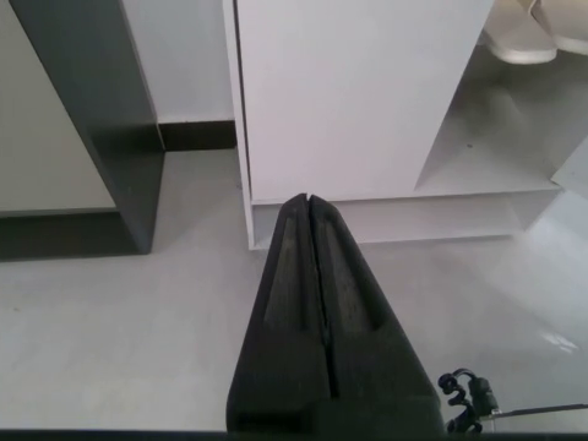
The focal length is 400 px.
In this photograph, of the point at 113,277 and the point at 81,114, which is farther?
the point at 113,277

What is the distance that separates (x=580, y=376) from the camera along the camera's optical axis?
59.1 centimetres

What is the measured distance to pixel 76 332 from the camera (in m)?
0.591

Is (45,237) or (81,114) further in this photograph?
(45,237)

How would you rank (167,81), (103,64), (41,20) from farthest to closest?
(167,81) → (103,64) → (41,20)

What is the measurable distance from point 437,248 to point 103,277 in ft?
1.859

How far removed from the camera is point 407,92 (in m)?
0.442

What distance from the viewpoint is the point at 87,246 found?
0.641 metres

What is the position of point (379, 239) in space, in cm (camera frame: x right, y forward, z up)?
(14.2, 69.1, -3.2)

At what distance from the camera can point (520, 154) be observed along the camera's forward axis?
631 millimetres

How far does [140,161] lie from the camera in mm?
639

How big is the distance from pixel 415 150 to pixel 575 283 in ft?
1.310

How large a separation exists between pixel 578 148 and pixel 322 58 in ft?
1.269

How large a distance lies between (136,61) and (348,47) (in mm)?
404

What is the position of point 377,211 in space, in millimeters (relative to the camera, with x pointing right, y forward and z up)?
(143, 705, 16)

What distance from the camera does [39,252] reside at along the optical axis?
2.084 ft

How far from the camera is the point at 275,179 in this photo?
21.12 inches

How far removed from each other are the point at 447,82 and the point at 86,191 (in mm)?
458

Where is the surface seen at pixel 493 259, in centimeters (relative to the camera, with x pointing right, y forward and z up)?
(33.8, 70.1, -6.6)

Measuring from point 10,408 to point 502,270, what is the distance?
77.5 cm

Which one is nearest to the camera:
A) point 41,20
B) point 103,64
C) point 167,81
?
point 41,20

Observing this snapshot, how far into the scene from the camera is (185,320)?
0.611 m
